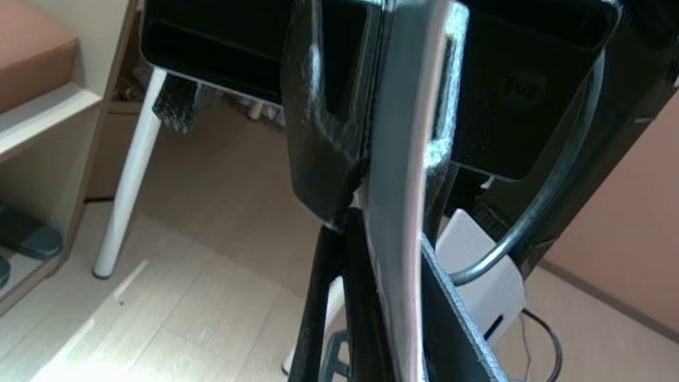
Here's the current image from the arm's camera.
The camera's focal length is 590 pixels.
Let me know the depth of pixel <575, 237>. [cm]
220.8cm
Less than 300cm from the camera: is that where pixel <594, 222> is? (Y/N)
Y
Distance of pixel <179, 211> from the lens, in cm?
155.4cm
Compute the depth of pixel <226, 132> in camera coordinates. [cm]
196.4cm
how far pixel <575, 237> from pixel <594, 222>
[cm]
8.8cm
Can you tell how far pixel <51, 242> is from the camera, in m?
1.162m
